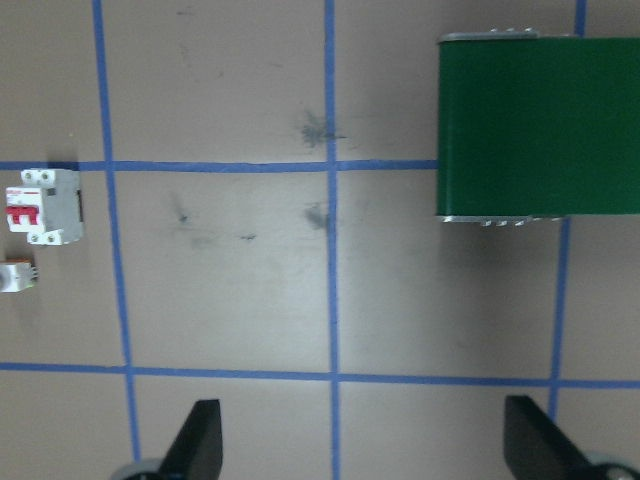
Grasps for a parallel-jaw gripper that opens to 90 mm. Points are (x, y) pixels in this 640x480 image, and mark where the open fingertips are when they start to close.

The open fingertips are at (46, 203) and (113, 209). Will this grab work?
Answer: No

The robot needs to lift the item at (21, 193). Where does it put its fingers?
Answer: [[36, 164], [49, 248]]

